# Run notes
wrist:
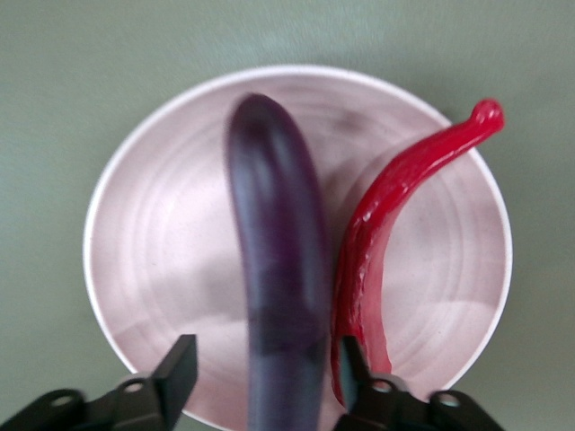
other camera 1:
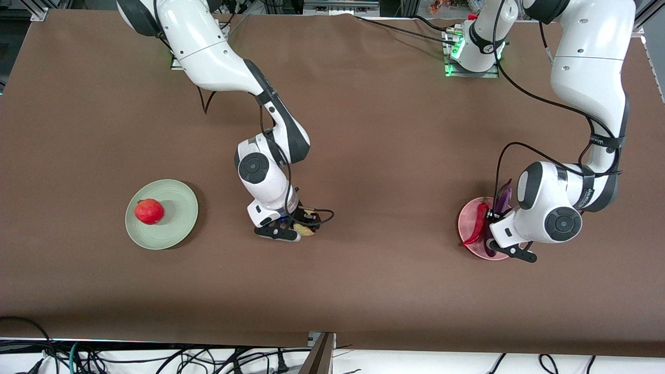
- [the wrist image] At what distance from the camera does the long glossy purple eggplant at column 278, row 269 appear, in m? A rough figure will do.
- ~0.14m
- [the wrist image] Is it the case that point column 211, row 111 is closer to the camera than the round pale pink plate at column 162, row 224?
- Yes
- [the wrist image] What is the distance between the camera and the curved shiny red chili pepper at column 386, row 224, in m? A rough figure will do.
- ~0.16m
